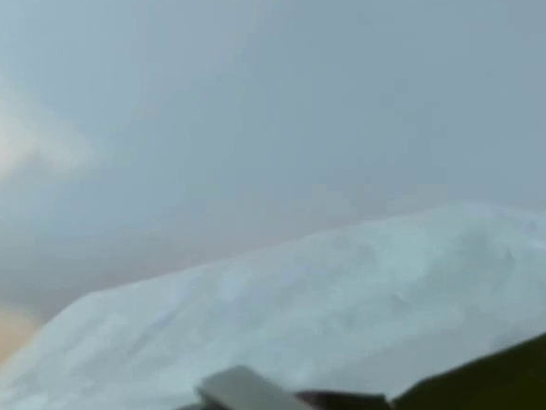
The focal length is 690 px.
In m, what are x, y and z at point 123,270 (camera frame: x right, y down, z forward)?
(-0.041, 0.018, 0.197)

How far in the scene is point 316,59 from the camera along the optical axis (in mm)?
198

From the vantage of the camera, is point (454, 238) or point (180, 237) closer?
point (454, 238)

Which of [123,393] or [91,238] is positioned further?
[91,238]

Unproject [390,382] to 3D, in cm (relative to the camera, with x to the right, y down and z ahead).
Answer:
(2.3, 3.4, 13.0)

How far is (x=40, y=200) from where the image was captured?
200 millimetres

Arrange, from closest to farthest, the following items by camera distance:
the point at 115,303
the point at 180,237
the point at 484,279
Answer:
1. the point at 484,279
2. the point at 115,303
3. the point at 180,237

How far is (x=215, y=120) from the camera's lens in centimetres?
19.9

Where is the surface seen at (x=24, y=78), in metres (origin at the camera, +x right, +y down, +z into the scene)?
(-0.068, -0.034, 0.202)

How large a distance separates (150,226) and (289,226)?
0.127ft

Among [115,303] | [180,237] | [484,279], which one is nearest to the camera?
[484,279]

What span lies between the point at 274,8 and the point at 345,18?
0.020 metres

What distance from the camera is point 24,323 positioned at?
19.7cm

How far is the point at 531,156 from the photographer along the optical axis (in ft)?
0.634

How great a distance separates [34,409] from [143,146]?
8.0cm

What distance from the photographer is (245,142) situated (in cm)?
19.8

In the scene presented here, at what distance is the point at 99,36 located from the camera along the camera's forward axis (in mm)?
202

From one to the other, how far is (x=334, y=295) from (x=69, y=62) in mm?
105

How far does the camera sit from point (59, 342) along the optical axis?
0.527 feet

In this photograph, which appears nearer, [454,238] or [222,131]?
[454,238]

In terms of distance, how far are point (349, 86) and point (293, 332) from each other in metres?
0.082

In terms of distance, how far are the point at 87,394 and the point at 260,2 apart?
116 millimetres

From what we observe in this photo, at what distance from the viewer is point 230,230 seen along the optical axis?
0.196 m
